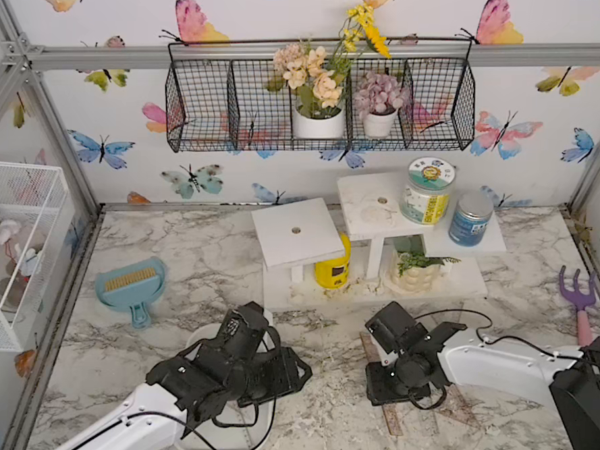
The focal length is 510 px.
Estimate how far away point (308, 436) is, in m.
0.89
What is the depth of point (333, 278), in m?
1.04
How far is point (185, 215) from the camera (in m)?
1.23
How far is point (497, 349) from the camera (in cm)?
60.1
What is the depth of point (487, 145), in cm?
115.1
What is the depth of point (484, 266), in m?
1.12
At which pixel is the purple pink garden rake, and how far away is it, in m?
(574, 293), 1.081 m
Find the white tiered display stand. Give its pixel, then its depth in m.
(366, 253), 1.030 m
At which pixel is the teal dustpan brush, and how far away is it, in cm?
(131, 286), 107.1 cm
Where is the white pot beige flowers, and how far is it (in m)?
(313, 119), 0.923 m
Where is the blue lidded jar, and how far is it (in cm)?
(472, 211), 89.4 cm
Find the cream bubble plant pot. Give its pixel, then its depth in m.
(416, 272), 1.002 m
